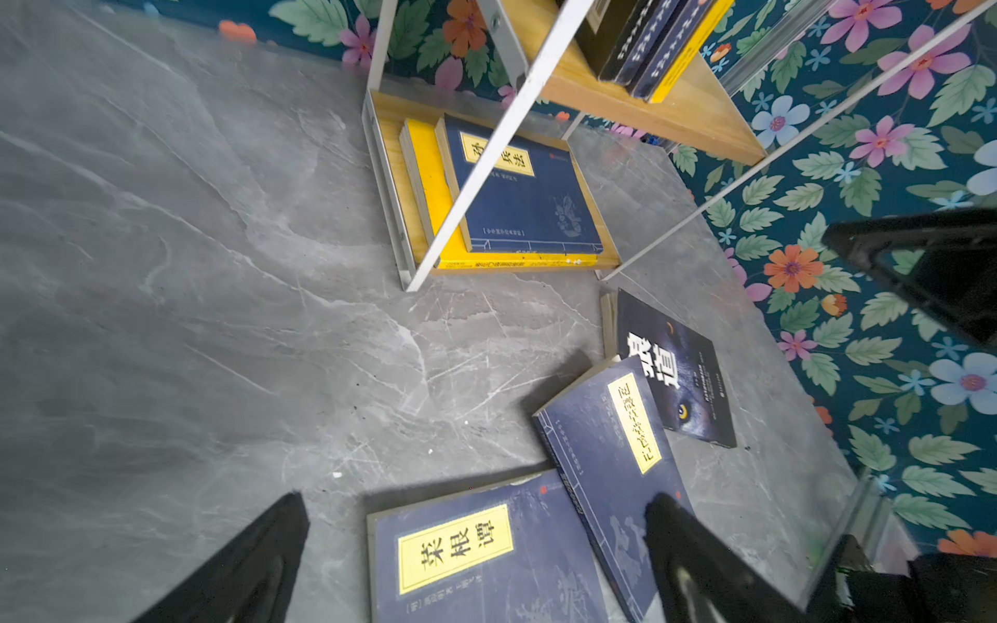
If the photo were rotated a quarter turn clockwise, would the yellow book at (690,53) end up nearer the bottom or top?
bottom

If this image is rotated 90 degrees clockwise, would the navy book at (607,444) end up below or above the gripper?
below

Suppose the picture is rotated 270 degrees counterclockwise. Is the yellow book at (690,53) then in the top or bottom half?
bottom

